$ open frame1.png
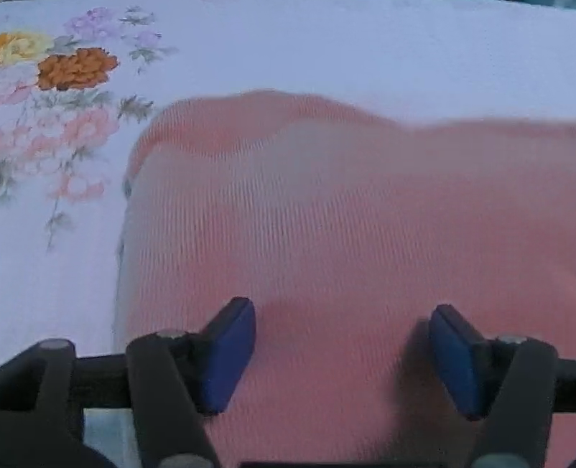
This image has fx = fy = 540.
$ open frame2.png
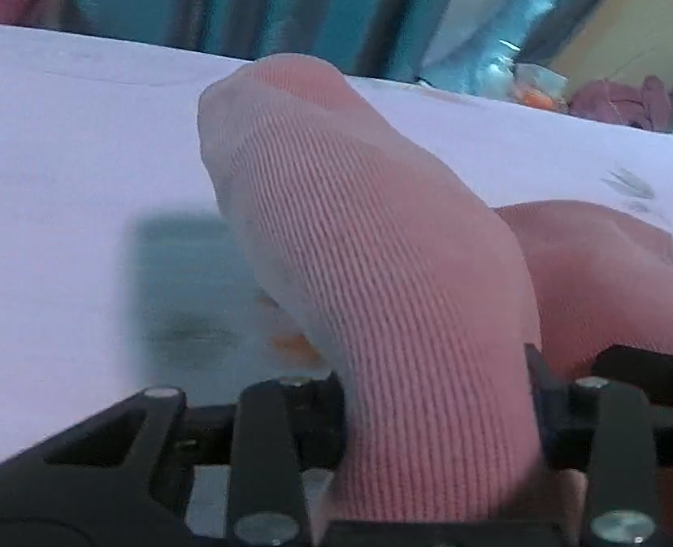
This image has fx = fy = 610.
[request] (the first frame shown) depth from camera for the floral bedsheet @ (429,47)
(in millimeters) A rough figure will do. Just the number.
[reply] 379
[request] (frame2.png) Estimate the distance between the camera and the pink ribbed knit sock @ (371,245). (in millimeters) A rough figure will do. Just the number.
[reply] 129
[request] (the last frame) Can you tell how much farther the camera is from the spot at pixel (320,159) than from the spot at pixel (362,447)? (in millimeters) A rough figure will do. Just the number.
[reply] 36
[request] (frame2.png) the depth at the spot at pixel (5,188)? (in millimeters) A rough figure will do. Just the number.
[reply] 331
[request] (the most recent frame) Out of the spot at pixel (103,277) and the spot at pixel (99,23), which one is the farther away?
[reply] spot at pixel (99,23)
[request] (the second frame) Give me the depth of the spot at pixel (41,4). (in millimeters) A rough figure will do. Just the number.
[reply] 1174
